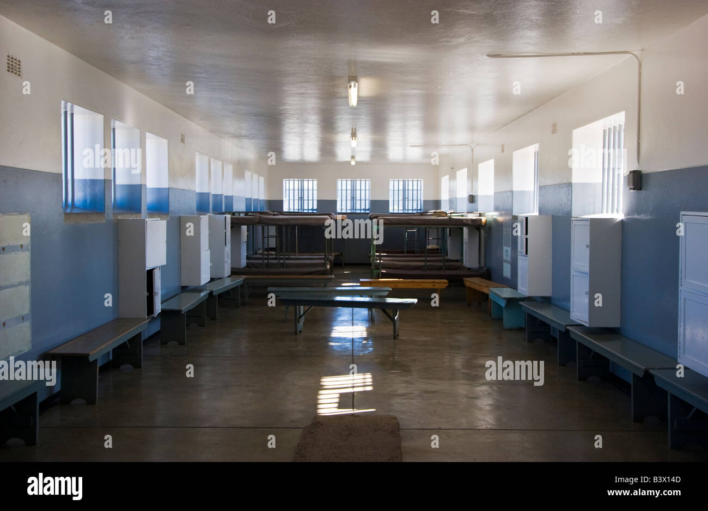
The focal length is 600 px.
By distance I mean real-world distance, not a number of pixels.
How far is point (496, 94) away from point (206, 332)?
5.24 metres

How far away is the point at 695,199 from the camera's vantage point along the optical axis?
15.5 ft

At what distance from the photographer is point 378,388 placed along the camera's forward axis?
19.2 ft

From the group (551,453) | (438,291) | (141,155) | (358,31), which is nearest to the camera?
(551,453)

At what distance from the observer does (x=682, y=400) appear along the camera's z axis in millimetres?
4340

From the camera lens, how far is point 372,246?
44.4 feet

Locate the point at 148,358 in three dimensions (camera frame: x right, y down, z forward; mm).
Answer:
(-2438, 1224, 7102)

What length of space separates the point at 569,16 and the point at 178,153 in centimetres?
646

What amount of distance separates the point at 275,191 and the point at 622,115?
14.1m

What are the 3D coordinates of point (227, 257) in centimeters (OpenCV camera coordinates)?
(-230, 3, 1084)

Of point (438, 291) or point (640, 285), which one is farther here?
point (438, 291)

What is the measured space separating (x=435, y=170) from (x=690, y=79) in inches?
588

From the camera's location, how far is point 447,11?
14.8 feet

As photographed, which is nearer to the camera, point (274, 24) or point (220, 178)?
point (274, 24)

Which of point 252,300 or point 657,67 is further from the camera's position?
point 252,300

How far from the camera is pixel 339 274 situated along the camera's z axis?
16.0 m

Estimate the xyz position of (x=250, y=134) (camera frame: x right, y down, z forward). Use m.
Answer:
(-2.07, -2.42, 11.97)

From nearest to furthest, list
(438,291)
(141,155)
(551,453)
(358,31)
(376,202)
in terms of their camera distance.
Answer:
(551,453), (358,31), (141,155), (438,291), (376,202)

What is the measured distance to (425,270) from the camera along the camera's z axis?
11797 mm

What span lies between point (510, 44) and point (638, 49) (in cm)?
127

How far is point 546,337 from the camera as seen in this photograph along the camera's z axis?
807 centimetres

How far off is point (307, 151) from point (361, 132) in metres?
3.70

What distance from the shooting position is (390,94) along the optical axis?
25.6ft
